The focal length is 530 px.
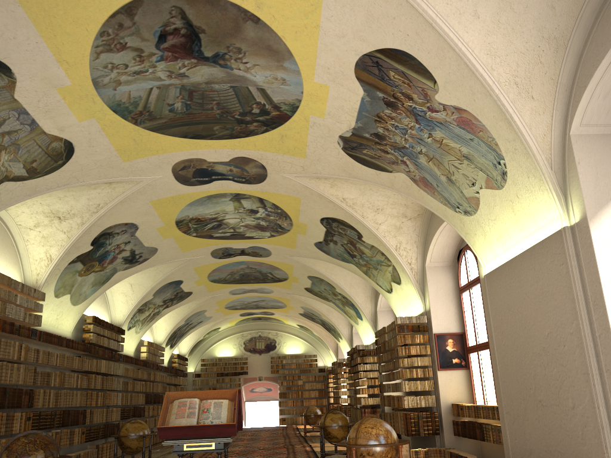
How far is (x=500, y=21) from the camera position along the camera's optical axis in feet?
23.2

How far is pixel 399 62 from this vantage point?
26.9 ft

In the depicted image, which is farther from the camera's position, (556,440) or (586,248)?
(556,440)

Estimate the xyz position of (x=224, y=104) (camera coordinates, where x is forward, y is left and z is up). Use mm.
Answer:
(10600, 1620, 2717)

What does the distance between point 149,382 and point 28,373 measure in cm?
1302

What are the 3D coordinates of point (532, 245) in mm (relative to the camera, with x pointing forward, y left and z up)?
(8629, -3703, -95)

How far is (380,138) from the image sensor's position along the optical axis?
10.4 m

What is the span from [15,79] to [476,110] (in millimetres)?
7388

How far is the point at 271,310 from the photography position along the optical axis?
34.9 metres

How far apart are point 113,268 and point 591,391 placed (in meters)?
14.8

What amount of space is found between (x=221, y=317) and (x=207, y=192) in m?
21.1

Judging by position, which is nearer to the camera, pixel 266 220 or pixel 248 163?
pixel 248 163

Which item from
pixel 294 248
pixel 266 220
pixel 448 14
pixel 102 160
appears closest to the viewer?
pixel 448 14

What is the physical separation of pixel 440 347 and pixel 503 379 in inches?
182

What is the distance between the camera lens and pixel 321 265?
849 inches

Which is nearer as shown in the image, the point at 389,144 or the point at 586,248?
the point at 586,248

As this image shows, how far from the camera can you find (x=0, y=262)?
13.4 m

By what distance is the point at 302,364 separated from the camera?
38468 millimetres

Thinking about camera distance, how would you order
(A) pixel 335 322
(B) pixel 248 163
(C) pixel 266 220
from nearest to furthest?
(B) pixel 248 163 < (C) pixel 266 220 < (A) pixel 335 322

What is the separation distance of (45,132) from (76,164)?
1.46 meters

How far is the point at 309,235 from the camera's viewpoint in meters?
17.9

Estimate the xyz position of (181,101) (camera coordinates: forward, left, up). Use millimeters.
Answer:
(10445, 2456, 2724)

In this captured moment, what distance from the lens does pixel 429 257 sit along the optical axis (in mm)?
15004
